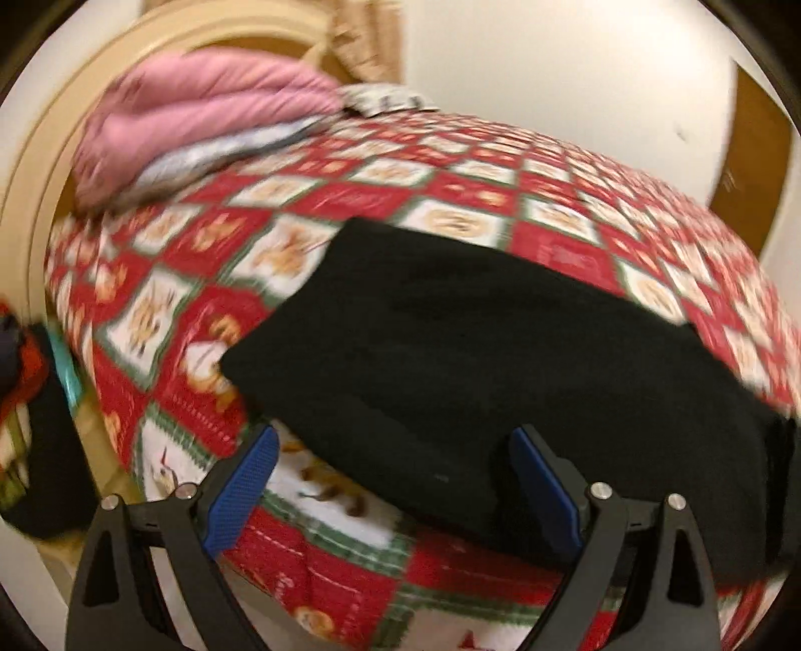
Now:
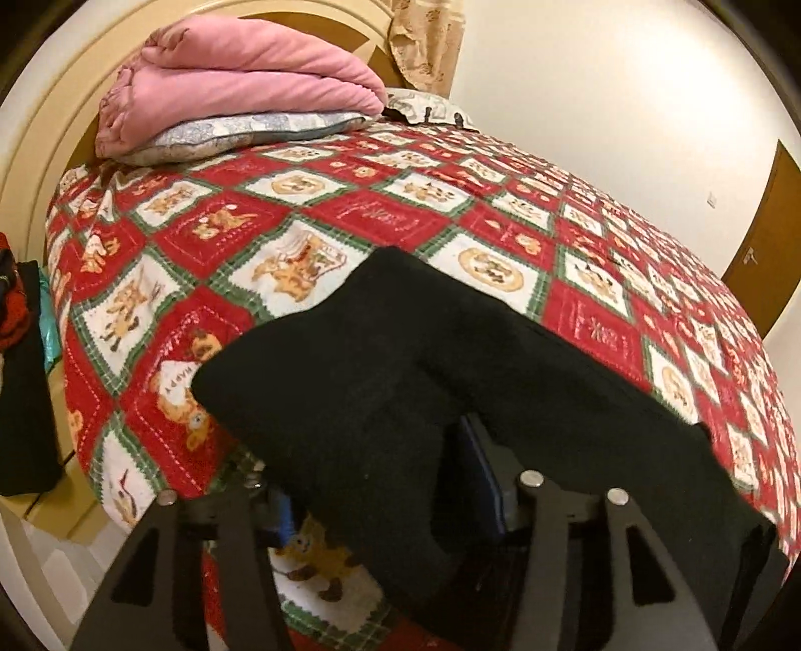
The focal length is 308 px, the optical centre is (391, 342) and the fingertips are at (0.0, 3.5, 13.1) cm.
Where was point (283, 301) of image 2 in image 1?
[283, 279]
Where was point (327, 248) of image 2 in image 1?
[310, 232]
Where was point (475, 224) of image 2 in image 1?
[440, 190]
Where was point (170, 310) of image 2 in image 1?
[185, 309]
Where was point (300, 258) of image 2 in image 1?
[289, 245]
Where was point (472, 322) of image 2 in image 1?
[445, 263]
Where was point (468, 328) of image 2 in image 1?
[442, 268]
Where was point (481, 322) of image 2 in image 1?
[453, 262]
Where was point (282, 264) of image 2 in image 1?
[275, 252]
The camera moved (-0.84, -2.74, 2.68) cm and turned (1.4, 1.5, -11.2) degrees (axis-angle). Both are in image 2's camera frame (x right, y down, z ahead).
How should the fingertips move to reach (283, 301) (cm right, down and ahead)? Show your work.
In image 1: (283, 279)
Lens distortion: too large to triangulate
Estimated depth ≈ 15.8 cm
Right of the camera ≈ -5.8 cm
Down from the camera ≈ -2.2 cm
From the fingertips = (right, down, depth) - fingertips = (-5.8, -2.2, 15.8) - (0.0, 3.5, 13.1) = (-5.8, -5.7, 2.7) cm
Between the fingers? no
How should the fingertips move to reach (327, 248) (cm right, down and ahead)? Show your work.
In image 1: (310, 232)
Lens distortion: too large to triangulate
Estimated depth ≈ 19.2 cm
Right of the camera ≈ -4.2 cm
Down from the camera ≈ -6.2 cm
From the fingertips = (right, down, depth) - fingertips = (-4.2, -6.2, 19.2) - (0.0, 3.5, 13.1) = (-4.2, -9.7, 6.1) cm
Between the fingers? no
